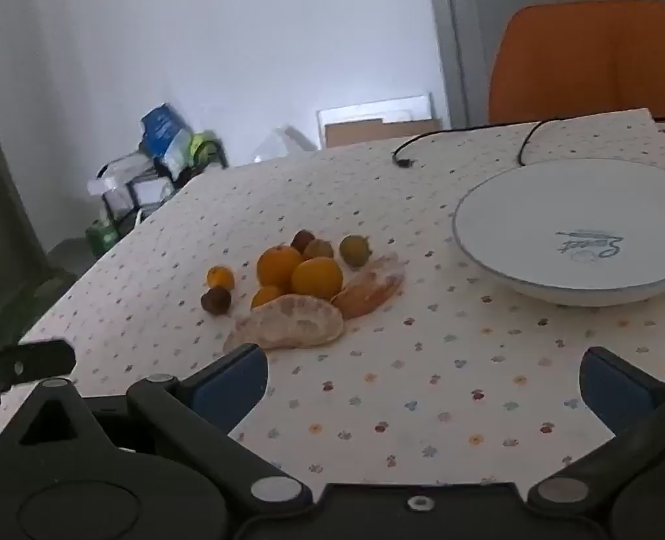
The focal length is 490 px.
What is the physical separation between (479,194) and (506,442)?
8.82 inches

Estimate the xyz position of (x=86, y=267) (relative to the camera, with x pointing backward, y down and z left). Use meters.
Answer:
(-2.392, 0.009, 1.323)

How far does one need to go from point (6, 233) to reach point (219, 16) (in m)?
1.714

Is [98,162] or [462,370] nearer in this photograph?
[462,370]

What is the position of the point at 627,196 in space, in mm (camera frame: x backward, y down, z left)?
(-358, -61, -248)

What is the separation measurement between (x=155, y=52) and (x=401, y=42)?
109.3cm

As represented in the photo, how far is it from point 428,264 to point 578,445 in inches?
7.91

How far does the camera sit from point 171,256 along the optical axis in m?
0.529

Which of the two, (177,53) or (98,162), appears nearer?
(177,53)

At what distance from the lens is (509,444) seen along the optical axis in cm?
22.7

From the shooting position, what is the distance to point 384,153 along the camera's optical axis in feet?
2.103

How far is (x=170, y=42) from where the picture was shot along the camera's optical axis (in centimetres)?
189.4

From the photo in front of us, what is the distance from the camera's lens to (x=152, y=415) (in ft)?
0.260

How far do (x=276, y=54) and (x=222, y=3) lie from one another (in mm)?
323

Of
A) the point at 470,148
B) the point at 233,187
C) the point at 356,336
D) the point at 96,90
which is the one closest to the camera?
the point at 356,336

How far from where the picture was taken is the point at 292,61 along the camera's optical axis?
1.822 m

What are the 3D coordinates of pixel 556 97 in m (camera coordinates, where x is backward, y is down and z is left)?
(-0.717, -0.287, -0.366)

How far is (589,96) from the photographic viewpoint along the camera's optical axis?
715 millimetres

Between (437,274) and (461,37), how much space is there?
153.7 centimetres

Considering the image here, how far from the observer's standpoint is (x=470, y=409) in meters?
0.255

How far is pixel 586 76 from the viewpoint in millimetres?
710

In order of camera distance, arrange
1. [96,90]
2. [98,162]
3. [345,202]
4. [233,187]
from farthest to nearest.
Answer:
[98,162], [96,90], [233,187], [345,202]

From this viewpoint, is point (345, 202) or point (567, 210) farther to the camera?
point (345, 202)
